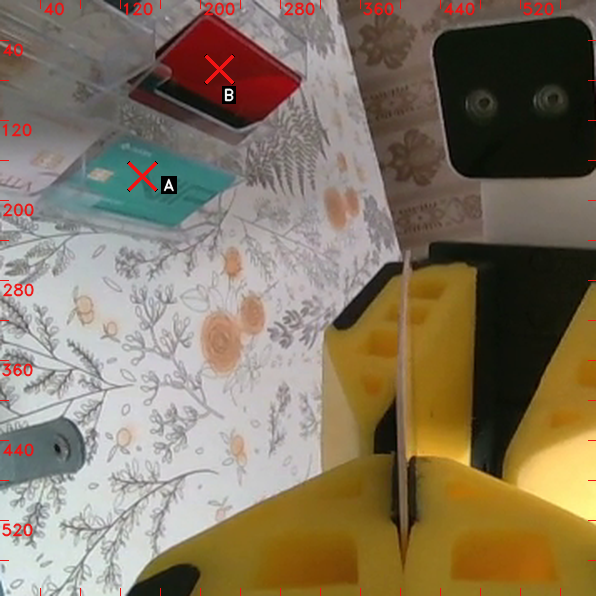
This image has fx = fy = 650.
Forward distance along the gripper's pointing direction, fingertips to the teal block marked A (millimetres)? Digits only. 237
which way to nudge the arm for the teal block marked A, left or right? left
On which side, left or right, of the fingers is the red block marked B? left
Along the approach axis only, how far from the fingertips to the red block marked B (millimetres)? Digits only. 258
